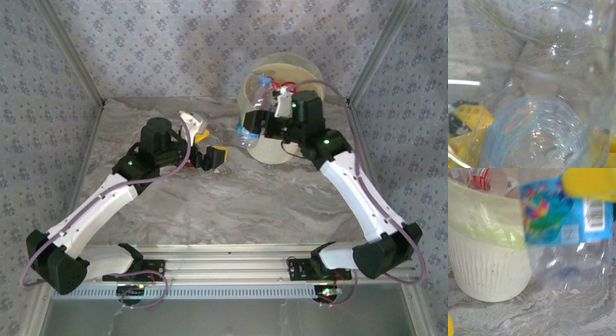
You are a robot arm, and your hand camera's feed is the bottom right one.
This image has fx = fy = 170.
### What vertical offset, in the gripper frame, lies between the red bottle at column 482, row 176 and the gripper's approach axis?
up: 7.8 centimetres

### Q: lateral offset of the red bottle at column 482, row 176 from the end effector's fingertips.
left: 9.6 centimetres

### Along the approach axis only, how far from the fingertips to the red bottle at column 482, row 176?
26.0 centimetres

